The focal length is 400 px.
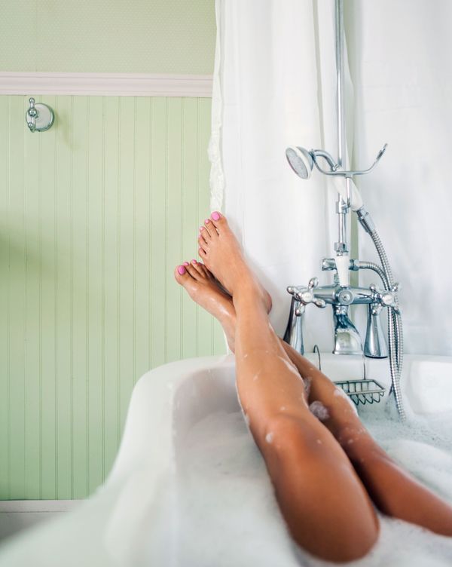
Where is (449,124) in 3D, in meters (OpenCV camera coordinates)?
(0.65, -0.47, 1.16)

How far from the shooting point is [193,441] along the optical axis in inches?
27.9

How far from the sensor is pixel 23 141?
1.35 m

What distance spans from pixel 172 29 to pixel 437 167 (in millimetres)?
995

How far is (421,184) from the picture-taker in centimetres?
116

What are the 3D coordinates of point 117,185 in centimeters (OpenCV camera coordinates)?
(-38, -34, 138)

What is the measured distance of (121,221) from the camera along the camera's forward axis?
1.37 meters

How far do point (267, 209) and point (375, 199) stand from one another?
0.34 metres

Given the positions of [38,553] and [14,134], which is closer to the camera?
[38,553]

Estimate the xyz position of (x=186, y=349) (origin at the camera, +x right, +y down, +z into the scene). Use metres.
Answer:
(-0.14, 0.23, 1.40)

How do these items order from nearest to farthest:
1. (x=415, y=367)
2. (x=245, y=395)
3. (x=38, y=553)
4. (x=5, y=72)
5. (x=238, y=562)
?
1. (x=38, y=553)
2. (x=238, y=562)
3. (x=245, y=395)
4. (x=415, y=367)
5. (x=5, y=72)

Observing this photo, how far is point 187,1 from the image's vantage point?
1.38 metres

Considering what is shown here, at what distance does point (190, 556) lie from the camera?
0.43m

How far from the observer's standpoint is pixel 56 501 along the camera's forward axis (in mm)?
1342

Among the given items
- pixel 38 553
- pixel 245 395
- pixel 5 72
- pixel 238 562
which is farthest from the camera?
pixel 5 72

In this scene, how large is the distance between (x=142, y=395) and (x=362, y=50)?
3.82 ft

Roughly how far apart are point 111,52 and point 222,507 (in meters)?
1.43

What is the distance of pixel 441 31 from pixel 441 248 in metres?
0.63

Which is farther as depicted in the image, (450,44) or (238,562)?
(450,44)

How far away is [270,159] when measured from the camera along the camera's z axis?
114 cm

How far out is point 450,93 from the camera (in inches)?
45.4

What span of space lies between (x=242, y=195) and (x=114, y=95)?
0.62 meters

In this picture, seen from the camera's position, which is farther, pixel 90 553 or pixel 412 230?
pixel 412 230
